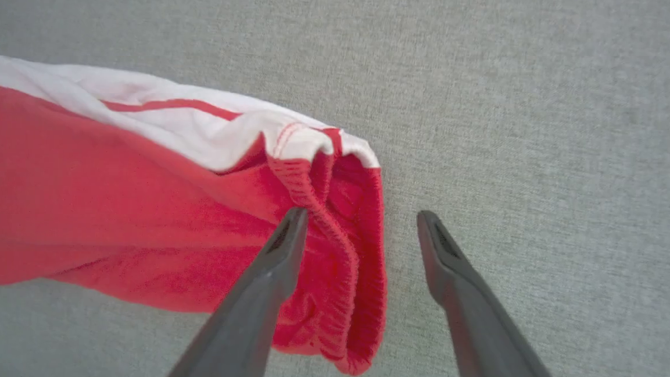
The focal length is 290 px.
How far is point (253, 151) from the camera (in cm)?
12.1
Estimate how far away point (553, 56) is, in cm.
14.3
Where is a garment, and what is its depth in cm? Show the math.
Pixel: (125, 214)
Endpoints: (154, 306), (207, 88)
Span in pixels = sqrt((207 - 154)**2 + (306 - 88)**2) = 224 px
True span ~ 12.2 cm
Depth = focal length * true span / span in pixels = 290 * 12.2 / 224 = 15.8 cm
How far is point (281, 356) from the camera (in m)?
0.145
